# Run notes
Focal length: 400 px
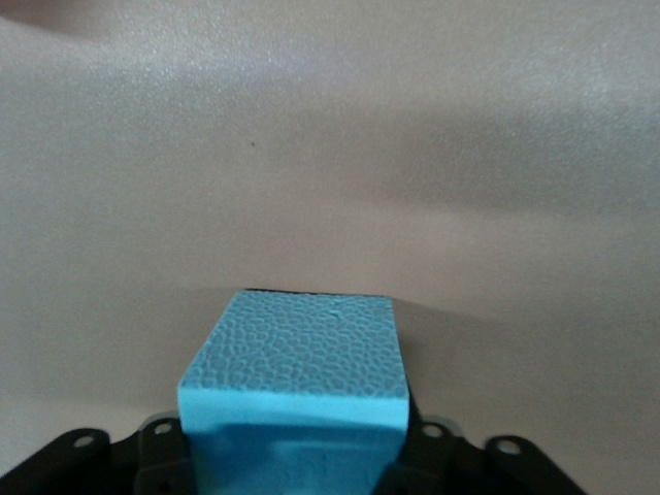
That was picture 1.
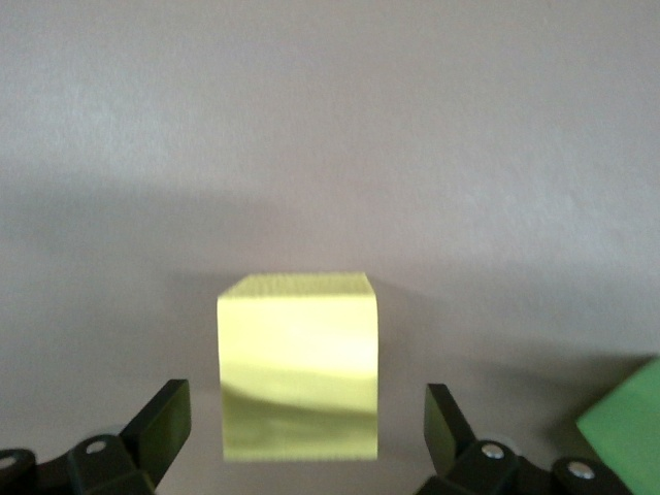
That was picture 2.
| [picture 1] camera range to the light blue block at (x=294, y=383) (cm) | 10.7 |
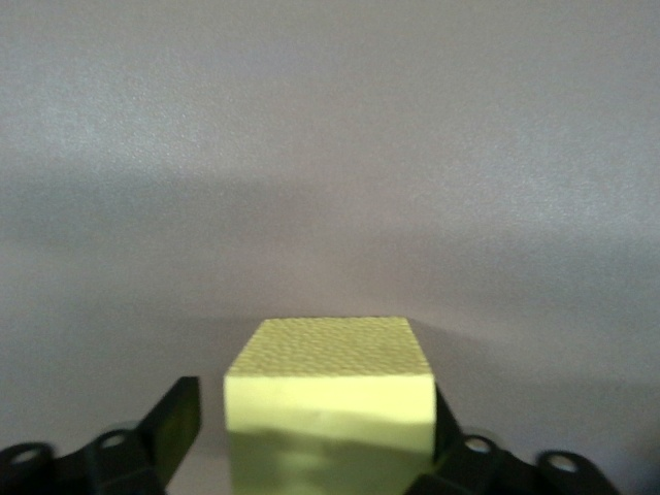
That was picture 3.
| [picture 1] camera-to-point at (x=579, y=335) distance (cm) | 14.8 |
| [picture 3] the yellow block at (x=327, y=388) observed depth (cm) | 10.5 |
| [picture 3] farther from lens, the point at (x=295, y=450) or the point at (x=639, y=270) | point at (x=639, y=270) |
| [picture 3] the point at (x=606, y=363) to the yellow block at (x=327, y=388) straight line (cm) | 13.2 |
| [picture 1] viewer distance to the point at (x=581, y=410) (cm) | 15.9 |
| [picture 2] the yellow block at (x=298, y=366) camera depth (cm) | 14.3 |
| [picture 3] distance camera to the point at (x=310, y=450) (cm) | 10.7 |
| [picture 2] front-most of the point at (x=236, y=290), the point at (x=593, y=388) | point at (x=236, y=290) |
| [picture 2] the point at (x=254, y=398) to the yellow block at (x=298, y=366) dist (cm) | 2.0 |
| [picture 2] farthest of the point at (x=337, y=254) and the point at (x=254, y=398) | point at (x=337, y=254) |
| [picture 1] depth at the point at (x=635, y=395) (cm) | 15.4 |
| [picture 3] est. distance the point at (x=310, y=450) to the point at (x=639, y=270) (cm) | 14.7 |
